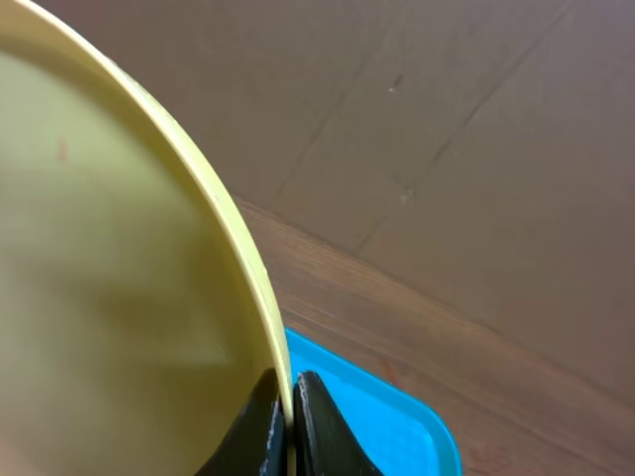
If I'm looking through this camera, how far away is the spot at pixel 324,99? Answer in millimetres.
About 493 millimetres from the camera.
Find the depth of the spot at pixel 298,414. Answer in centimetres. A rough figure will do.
About 8 centimetres from the camera.
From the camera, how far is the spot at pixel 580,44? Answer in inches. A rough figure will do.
17 inches from the camera.
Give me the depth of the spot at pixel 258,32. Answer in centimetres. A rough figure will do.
The depth is 45 centimetres.
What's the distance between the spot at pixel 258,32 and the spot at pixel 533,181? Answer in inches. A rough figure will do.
~14 inches
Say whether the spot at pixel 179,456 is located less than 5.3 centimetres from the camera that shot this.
no
